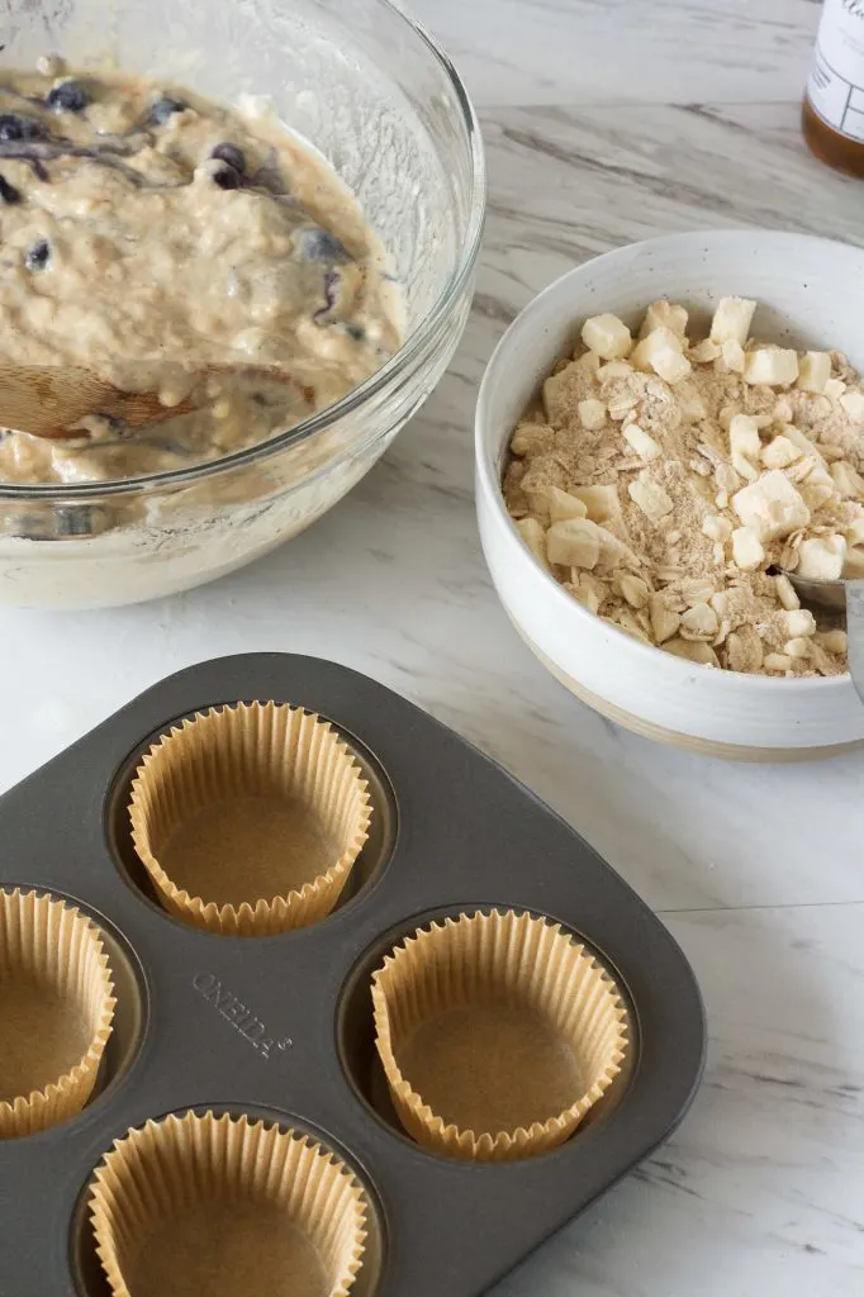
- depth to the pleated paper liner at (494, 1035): 62 centimeters.
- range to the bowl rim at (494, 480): 66 centimeters.
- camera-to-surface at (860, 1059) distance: 63 centimeters.
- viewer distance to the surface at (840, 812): 68 centimeters.
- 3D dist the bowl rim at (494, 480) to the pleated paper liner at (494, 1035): 16 centimeters.
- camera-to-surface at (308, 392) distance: 66 centimeters.
